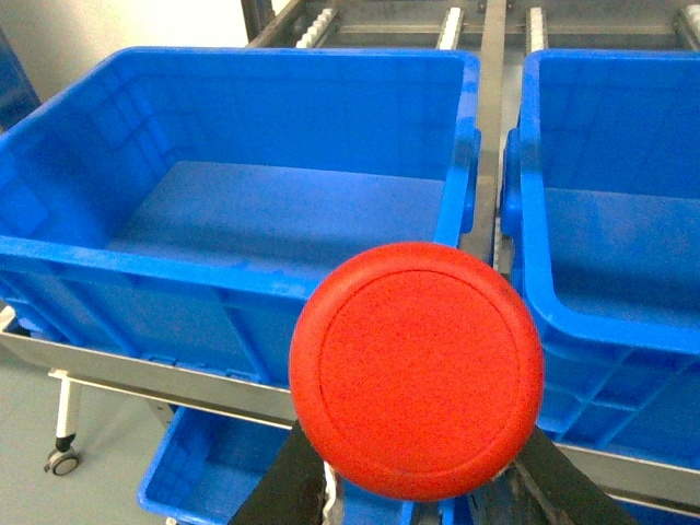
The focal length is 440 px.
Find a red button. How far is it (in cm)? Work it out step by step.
Pixel: (416, 371)
Edges: (416, 242), (416, 500)
Span in the image = 500 − 242 = 258 px
Real span ≈ 3.8 cm
Depth = focal length × real span ÷ span in the image = 440 × 3.8 ÷ 258 = 6.5 cm
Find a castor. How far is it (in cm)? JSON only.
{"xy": [61, 463], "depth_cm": 106.4}
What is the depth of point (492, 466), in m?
0.06
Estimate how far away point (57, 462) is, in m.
1.06
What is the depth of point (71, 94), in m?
0.46
